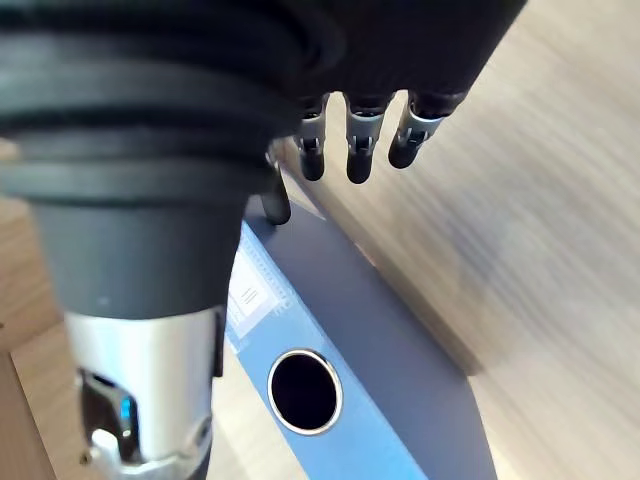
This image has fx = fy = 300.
Query: How far from pixel (564, 345) is pixel (616, 356), in centimeters? A rough figure will do. Digits only.
Result: 3
Query: How far from pixel (619, 452) is pixel (321, 104), in centimeters? A rough figure will do. Digits only.
Result: 28
Query: How far from pixel (141, 377) is pixel (356, 109), in centimeters? A rough figure will do. Digits only.
Result: 11
Query: Need depth of pixel (616, 356) from the camera. Answer in centimeters. A rough figure will do. Digits only.
Result: 15
